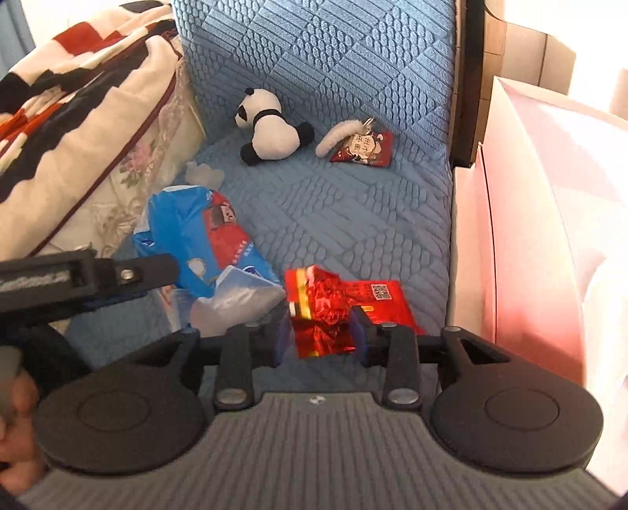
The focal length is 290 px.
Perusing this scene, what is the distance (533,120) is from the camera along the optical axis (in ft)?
0.743

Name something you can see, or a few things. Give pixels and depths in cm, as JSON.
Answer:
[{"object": "red foil packet", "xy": [334, 306], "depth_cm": 13.8}]

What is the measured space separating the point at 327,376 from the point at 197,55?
41.8cm

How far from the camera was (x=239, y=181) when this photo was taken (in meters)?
0.348

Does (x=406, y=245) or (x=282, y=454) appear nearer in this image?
(x=282, y=454)

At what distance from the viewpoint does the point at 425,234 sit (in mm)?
253

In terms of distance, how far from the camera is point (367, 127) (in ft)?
1.114

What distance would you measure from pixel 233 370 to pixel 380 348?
47mm

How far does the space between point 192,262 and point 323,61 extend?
270 millimetres

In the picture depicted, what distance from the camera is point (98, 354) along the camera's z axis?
0.703 ft

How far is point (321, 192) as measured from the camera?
31.0 cm

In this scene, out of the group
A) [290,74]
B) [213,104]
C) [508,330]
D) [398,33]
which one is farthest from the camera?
[213,104]

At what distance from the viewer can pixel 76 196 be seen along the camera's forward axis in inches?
9.34

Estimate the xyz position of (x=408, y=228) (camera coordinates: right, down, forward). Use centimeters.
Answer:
(8.3, -1.1, 26.1)

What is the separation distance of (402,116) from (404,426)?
13.36 inches

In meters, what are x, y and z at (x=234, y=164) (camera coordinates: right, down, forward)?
(-0.113, -0.102, 0.371)

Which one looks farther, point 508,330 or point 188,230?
point 188,230

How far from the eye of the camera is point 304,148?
1.214ft
